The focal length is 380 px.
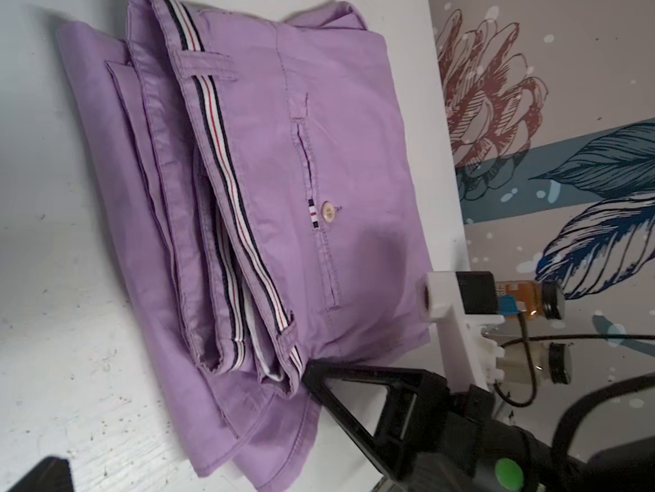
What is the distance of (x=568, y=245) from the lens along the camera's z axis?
0.615m

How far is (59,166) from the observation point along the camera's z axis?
0.525 feet

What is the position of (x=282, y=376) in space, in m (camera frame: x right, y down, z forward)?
(-0.028, 0.074, 0.224)

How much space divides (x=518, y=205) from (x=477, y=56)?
218 millimetres

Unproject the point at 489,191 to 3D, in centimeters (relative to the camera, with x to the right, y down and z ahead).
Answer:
(24.0, -7.8, 65.5)

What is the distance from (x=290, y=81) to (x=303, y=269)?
0.128 meters

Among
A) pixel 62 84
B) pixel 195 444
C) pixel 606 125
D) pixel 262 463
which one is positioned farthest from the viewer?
pixel 606 125

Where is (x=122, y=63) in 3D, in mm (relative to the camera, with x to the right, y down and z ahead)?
(-105, -88, 179)

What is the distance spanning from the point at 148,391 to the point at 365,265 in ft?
0.654

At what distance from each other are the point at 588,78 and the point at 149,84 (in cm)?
58.6

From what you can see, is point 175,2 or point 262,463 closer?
point 175,2

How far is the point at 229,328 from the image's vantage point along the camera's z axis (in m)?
0.194

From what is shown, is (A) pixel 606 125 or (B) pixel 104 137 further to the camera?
(A) pixel 606 125

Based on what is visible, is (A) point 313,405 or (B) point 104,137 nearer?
(B) point 104,137

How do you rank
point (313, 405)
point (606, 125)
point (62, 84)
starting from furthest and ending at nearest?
point (606, 125) → point (313, 405) → point (62, 84)

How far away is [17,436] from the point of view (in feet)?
0.442

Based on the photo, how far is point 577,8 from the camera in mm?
571

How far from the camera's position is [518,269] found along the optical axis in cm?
65.1

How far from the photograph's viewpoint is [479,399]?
240 mm

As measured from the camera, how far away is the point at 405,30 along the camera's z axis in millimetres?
514

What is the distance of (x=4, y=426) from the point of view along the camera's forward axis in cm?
13.1

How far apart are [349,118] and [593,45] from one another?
406mm

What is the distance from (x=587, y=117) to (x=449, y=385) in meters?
0.466
